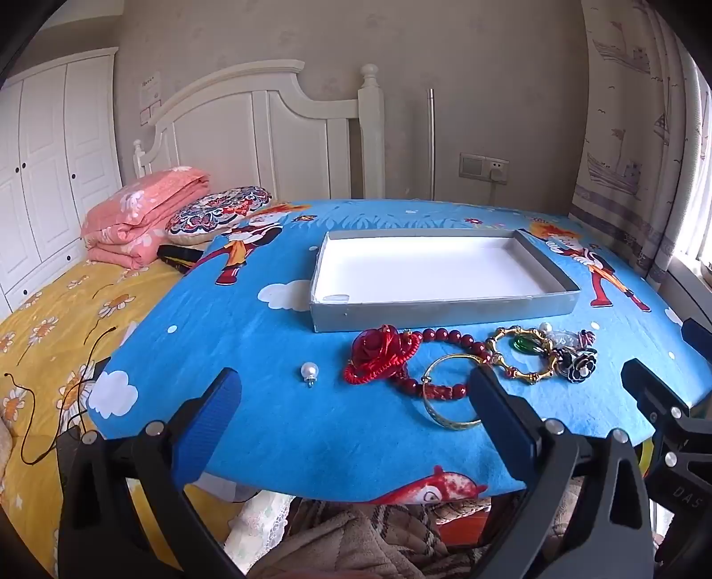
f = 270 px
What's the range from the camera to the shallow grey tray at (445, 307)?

0.235 m

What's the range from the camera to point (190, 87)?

0.829 m

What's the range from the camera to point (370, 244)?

0.376 m

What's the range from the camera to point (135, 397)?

0.178 m

